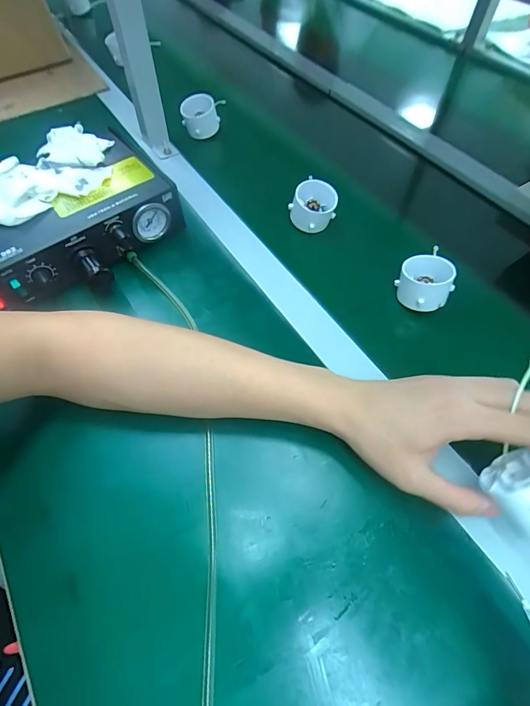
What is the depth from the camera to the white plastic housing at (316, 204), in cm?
45.0
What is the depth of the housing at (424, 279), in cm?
38.1
